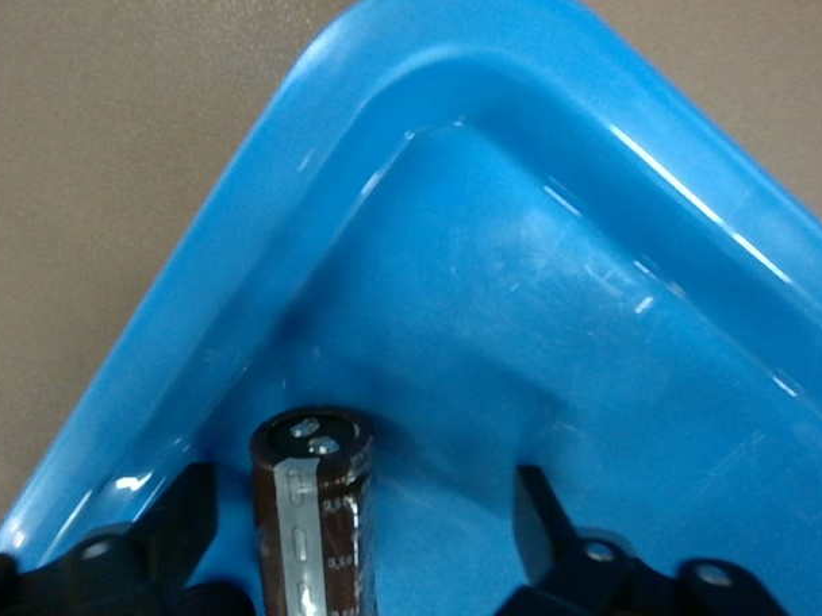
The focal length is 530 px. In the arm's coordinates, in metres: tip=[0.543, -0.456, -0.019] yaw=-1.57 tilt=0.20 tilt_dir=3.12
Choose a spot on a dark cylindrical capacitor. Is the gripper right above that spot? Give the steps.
Dark cylindrical capacitor: pixel (310, 453)
Going straight down, the gripper lands at: (364, 495)
Error right in the image ≈ -0.008 m
Error up in the image ≈ 0.039 m
Image right, in the arm's axes = (cos(yaw), sin(yaw)) = (cos(-1.57), sin(-1.57)) = (0.001, -1.000)
Image up, in the arm's axes = (-sin(yaw), cos(yaw)) = (1.000, 0.001)
Move = error right * image right + error up * image up = -0.008 * (0.001, -1.000) + 0.039 * (1.000, 0.001) = (0.039, 0.008) m
Target = tip + move = (0.543, -0.456) + (0.039, 0.008) = (0.582, -0.448) m
Length of the move = sqrt(0.039^2 + 0.008^2) = 0.040 m
Lined up (within 0.02 m)? 0.040 >= 0.02, so no
